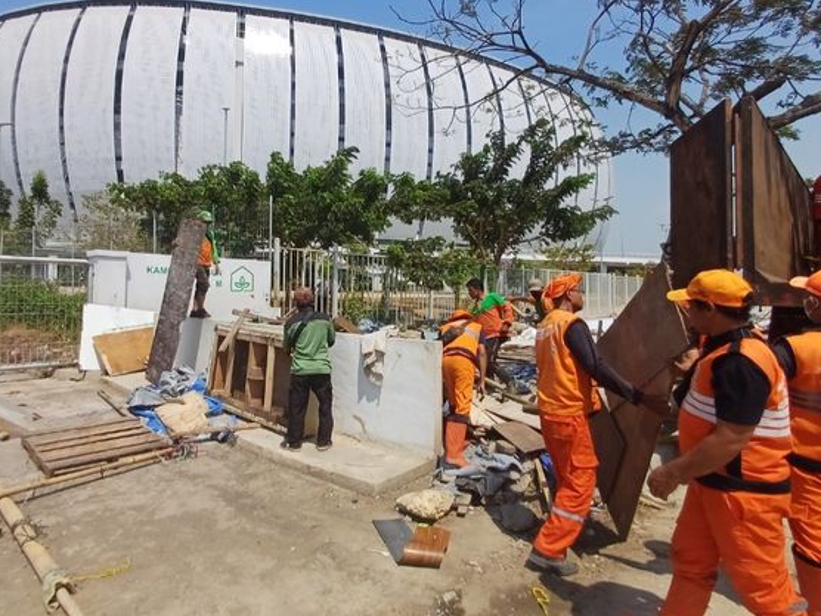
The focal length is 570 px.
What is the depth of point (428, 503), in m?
3.906
